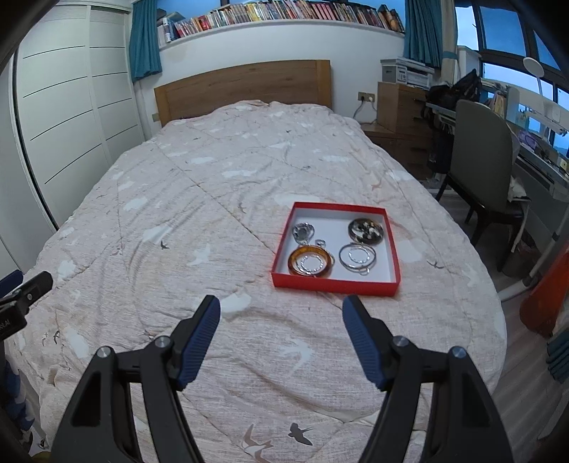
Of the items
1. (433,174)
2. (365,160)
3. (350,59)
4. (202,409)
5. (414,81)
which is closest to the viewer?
(202,409)

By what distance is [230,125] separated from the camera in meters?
1.21

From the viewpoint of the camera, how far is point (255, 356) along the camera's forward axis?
0.855ft

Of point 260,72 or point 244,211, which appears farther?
point 260,72

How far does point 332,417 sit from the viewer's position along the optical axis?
0.19 m

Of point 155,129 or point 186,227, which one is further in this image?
point 155,129

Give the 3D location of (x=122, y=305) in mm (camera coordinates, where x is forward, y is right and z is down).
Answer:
(333, -313, 129)

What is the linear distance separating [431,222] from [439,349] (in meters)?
0.30

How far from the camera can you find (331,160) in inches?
29.41

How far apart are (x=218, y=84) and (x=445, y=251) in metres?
1.96

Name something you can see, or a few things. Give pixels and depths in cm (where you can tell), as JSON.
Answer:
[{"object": "amber bangle", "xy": [309, 264]}, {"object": "bed", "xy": [213, 199], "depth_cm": 57.3}]

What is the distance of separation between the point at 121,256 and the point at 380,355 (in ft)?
1.83

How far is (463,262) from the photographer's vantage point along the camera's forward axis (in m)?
0.32

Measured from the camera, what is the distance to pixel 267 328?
0.29m

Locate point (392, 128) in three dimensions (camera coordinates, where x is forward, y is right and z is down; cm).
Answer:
(144.9, 91.0, -91.3)

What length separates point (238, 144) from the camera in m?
0.97

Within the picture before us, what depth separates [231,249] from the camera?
1.396ft

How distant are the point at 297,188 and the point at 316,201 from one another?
0.08 metres
